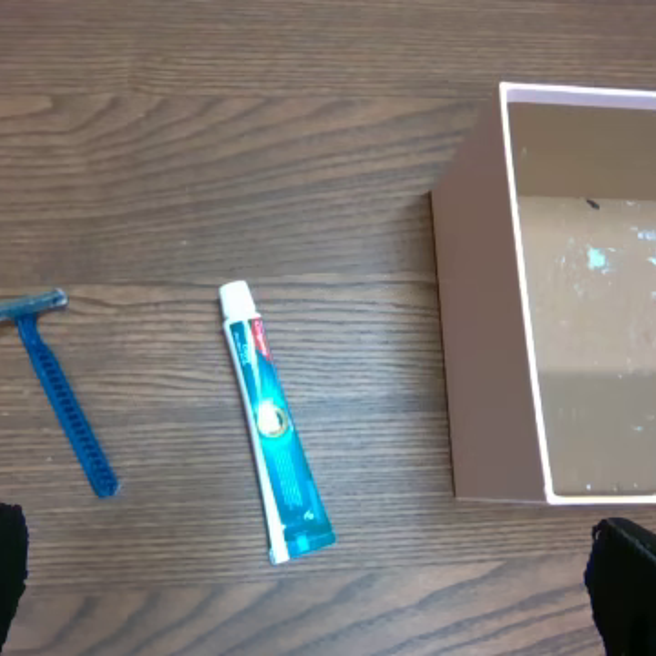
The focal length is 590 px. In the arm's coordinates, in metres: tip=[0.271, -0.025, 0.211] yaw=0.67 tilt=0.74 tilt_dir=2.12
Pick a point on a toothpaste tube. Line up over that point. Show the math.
Toothpaste tube: at (299, 529)
Going straight down, the gripper lands at: (253, 511)
Error right in the image: about 0.023 m
Error up in the image: about -0.008 m
Image right, in the arm's axes = (cos(yaw), sin(yaw)) = (cos(0.67), sin(0.67)) = (0.784, 0.621)
Image up, in the arm's axes = (-sin(yaw), cos(yaw)) = (-0.621, 0.784)
Move = error right * image right + error up * image up = 0.023 * (0.784, 0.621) + (-0.008) * (-0.621, 0.784) = (0.023, 0.008) m
Target = tip + move = (0.271, -0.025) + (0.023, 0.008) = (0.294, -0.017) m
Length of the move = sqrt(0.023^2 + 0.008^2) = 0.024 m
Lined up before the move (within 0.02 m)? 0.024 >= 0.02, so no
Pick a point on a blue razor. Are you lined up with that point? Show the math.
Blue razor: at (20, 308)
Going straight down, the gripper lands at: (253, 511)
Error right in the image: about -0.123 m
Error up in the image: about 0.099 m
Image right, in the arm's axes = (cos(yaw), sin(yaw)) = (cos(0.67), sin(0.67)) = (0.784, 0.621)
Image up, in the arm's axes = (-sin(yaw), cos(yaw)) = (-0.621, 0.784)
Move = error right * image right + error up * image up = -0.123 * (0.784, 0.621) + 0.099 * (-0.621, 0.784) = (-0.158, 0.001) m
Target = tip + move = (0.271, -0.025) + (-0.158, 0.001) = (0.113, -0.024) m
Length of the move = sqrt((-0.158)^2 + 0.001^2) = 0.158 m
Lined up (within 0.02 m)? 0.158 >= 0.02, so no
